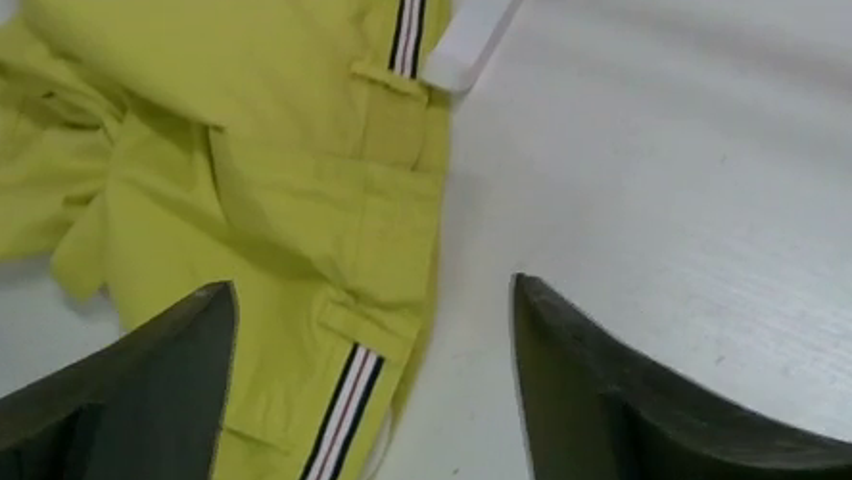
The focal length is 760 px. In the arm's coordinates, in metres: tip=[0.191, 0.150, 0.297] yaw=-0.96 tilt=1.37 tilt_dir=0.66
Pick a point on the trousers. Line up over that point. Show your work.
Trousers: at (378, 315)
Where the gripper would land: (529, 477)
Gap right in the image ≈ -0.065 m
Gap up in the image ≈ 0.076 m
Image right, in the arm's axes = (cos(yaw), sin(yaw)) = (cos(-0.96), sin(-0.96)) = (0.574, -0.819)
Image up, in the arm's axes = (-sin(yaw), cos(yaw)) = (0.819, 0.574)
Move = gap right × image right + gap up × image up = -0.065 × (0.574, -0.819) + 0.076 × (0.819, 0.574) = (0.025, 0.097) m
Target = tip + move = (0.191, 0.150) + (0.025, 0.097) = (0.216, 0.247) m
Length of the move = √(0.025² + 0.097²) = 0.100 m
Lined up before moving (within 0.02 m)? 0.100 ≥ 0.02, so no
